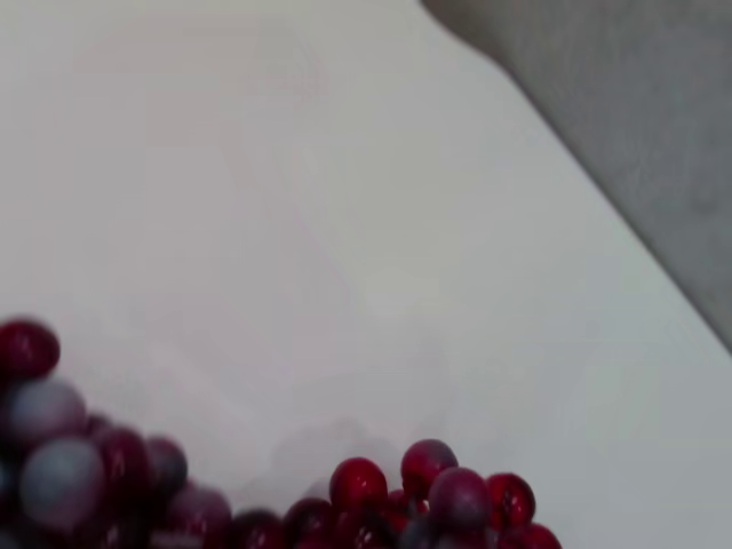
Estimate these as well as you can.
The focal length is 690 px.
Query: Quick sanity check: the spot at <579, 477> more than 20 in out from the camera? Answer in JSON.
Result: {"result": false}
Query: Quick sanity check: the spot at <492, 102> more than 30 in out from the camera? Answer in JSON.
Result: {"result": false}
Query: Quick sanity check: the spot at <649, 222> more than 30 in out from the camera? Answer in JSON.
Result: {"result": false}
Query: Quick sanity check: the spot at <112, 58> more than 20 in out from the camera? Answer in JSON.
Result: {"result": false}
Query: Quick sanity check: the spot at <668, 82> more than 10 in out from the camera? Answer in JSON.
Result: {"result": true}
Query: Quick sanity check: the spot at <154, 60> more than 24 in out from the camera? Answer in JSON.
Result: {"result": false}
